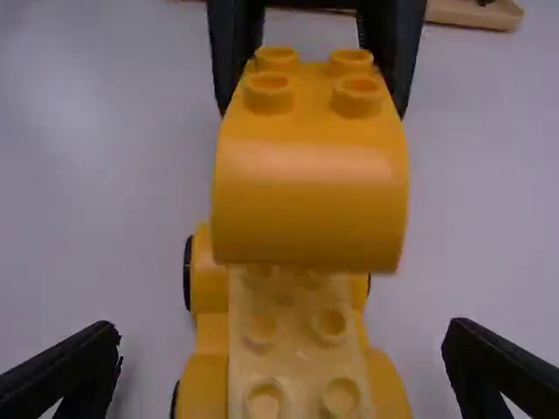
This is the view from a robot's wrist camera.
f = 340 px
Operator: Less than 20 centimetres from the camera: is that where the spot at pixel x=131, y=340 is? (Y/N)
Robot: Y
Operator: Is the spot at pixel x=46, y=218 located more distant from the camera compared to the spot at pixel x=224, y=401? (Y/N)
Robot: Y
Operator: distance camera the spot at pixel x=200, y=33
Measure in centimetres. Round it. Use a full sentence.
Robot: Along the camera's viewing axis, the spot at pixel x=200, y=33 is 28 centimetres out.
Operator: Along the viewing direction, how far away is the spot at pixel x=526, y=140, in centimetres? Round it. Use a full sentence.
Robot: The camera is separated from the spot at pixel x=526, y=140 by 22 centimetres.
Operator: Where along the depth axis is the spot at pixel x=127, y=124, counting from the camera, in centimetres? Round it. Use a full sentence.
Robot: Seen from the camera, the spot at pixel x=127, y=124 lies at a depth of 20 centimetres.
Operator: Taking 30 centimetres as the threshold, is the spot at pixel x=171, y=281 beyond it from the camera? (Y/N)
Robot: N
